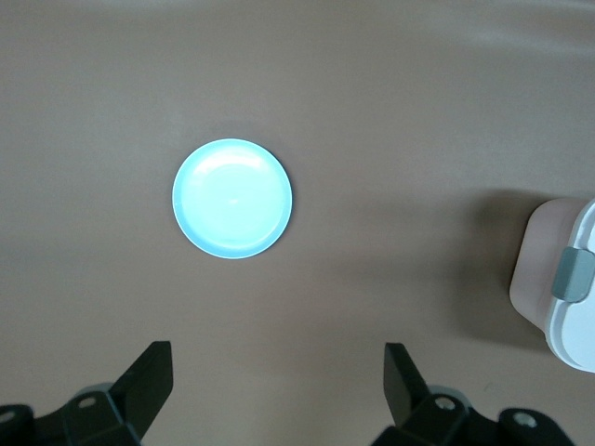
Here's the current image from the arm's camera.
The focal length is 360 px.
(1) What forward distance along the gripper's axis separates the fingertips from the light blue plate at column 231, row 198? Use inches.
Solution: 16.2 inches.
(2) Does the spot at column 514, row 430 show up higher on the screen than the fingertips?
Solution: No.
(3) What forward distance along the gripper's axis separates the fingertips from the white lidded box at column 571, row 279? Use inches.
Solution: 10.4 inches.
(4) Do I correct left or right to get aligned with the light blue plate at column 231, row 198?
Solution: Left.
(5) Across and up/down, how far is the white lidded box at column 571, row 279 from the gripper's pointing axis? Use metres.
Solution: Right 0.335 metres / down 0.024 metres.
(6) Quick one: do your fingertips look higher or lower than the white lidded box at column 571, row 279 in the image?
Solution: Lower.
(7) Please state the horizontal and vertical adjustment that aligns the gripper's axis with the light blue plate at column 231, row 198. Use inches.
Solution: Left 3.9 inches / up 2.8 inches.
